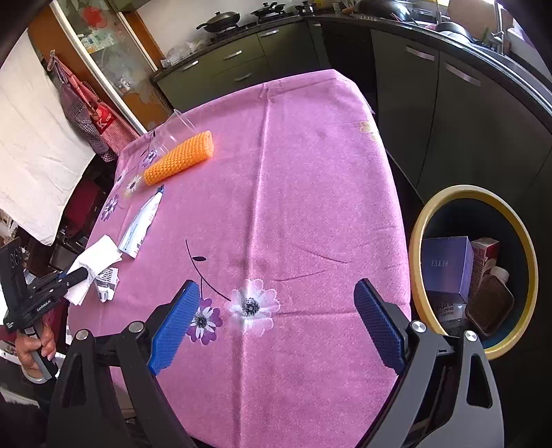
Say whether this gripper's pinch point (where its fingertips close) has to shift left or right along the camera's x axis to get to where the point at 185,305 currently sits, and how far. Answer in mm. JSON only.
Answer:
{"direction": "left", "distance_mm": 45}

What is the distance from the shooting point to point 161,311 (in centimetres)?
8.1

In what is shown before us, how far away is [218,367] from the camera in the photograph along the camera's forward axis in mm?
159

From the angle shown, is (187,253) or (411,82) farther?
(411,82)

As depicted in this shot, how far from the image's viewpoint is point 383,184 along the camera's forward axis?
0.20m

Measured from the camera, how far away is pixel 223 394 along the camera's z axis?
14.4 centimetres

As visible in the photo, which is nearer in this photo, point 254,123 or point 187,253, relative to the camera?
point 187,253

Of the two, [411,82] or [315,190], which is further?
[411,82]

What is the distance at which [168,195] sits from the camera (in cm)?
30.7

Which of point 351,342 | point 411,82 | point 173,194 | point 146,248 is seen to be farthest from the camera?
point 411,82

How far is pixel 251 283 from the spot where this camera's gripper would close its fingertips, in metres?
0.07

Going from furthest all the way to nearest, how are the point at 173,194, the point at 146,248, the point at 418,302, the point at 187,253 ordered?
1. the point at 173,194
2. the point at 146,248
3. the point at 187,253
4. the point at 418,302

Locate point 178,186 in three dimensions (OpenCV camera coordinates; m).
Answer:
(-0.150, -0.064, 0.309)

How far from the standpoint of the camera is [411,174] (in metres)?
0.83

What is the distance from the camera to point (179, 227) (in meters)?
0.26

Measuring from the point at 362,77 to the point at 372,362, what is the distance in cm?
120.7

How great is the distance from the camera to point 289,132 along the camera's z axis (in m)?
0.29

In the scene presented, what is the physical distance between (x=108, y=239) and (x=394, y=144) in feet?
3.77

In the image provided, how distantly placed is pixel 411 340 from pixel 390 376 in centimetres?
9.4

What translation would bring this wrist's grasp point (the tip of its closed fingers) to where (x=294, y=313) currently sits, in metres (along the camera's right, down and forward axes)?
(0.017, 0.035, 0.038)

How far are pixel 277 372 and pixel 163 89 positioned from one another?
75.36 inches

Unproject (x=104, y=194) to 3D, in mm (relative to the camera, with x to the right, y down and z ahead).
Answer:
(-1496, -294, 1433)

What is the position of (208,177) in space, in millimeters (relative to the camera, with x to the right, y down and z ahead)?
(-94, -73, 294)

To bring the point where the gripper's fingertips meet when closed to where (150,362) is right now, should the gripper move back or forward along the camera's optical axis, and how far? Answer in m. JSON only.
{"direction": "back", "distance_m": 0.074}

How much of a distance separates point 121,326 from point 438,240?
1.476ft

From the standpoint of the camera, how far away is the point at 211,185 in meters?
0.28

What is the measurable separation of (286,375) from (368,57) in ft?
3.70
